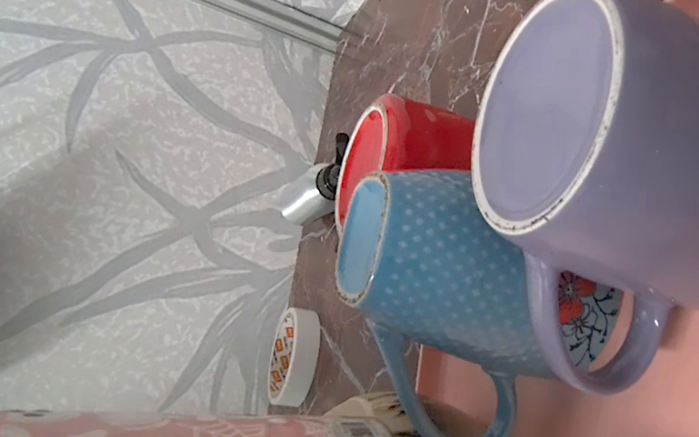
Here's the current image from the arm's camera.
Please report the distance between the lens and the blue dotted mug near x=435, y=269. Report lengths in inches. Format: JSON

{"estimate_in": 8.8}

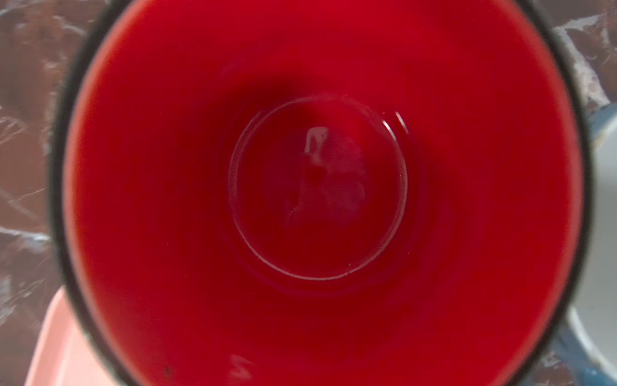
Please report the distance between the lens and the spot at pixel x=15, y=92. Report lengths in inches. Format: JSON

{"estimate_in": 7.0}

